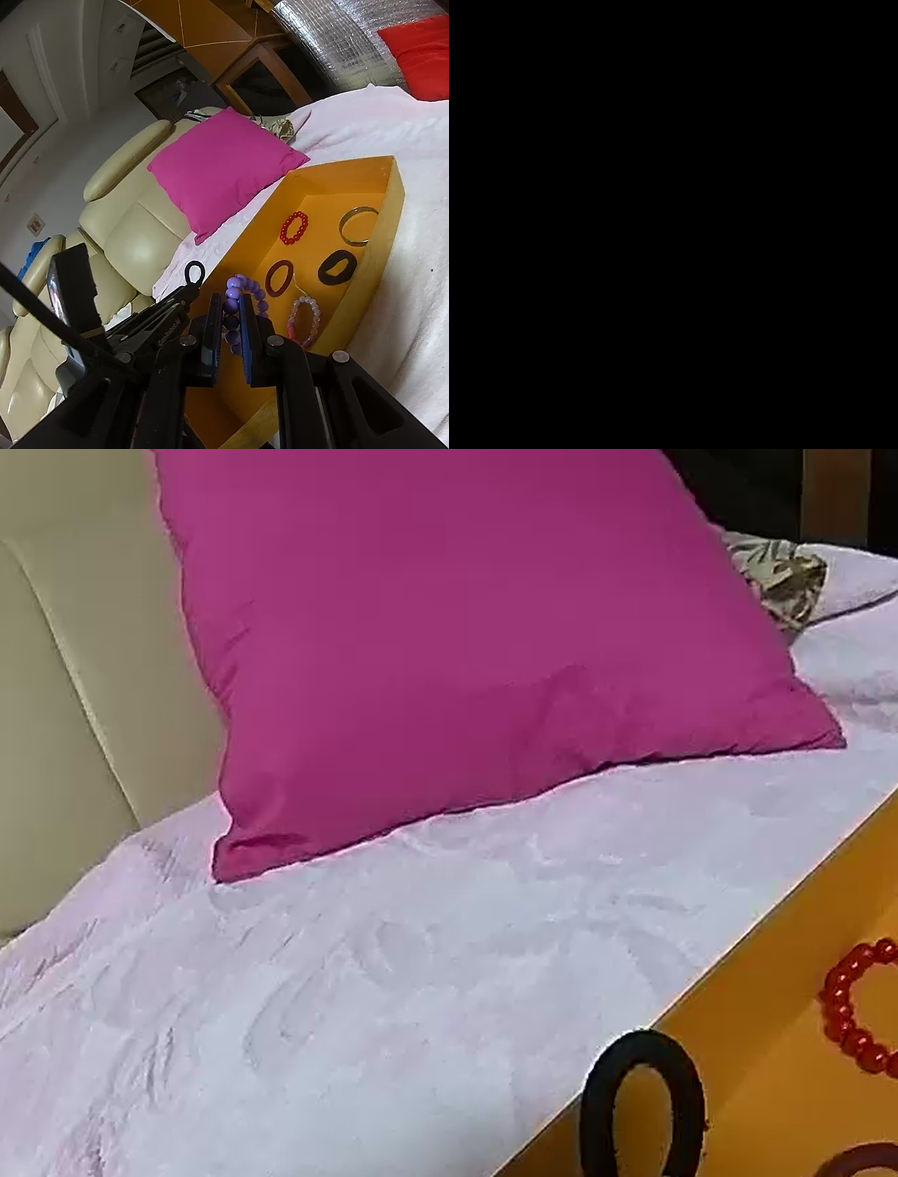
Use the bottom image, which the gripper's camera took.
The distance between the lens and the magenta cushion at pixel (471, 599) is 46 centimeters.
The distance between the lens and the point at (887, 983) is 27 centimeters.
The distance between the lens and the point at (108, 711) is 48 centimeters.
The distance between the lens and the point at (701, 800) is 44 centimeters.
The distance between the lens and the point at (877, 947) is 28 centimeters.
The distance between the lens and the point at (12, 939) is 43 centimeters.
